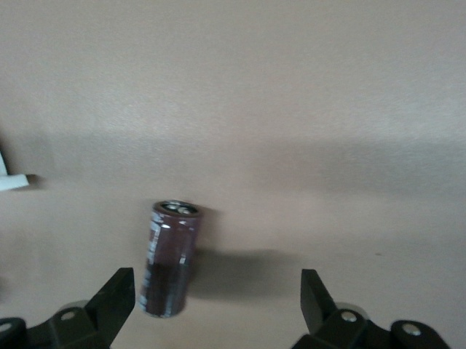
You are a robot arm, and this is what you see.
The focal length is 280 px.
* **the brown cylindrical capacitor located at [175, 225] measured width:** 1.0 inches
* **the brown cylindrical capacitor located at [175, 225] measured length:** 2.6 inches
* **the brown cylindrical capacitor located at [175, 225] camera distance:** 6.0 inches
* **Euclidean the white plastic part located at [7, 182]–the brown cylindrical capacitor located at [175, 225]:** 4.4 inches
